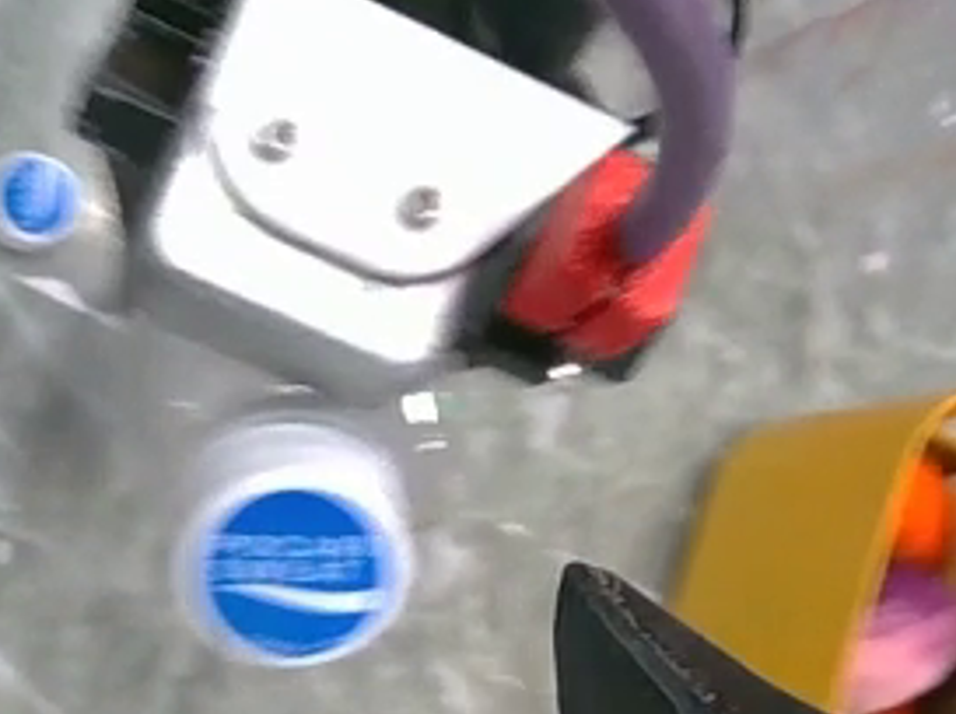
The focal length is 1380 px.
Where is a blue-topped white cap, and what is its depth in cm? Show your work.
Location: (295, 558)
Edges: (294, 421), (294, 666)
Apparent size = 666 − 421 = 245 px
Real size ≈ 3.2 cm
Depth = focal length × real size / apparent size = 1380 × 3.2 / 245 = 18.0 cm
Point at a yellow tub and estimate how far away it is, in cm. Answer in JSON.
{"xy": [803, 505], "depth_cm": 48.9}
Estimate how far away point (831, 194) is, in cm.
59.2
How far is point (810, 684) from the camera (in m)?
0.448
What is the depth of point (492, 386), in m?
0.524
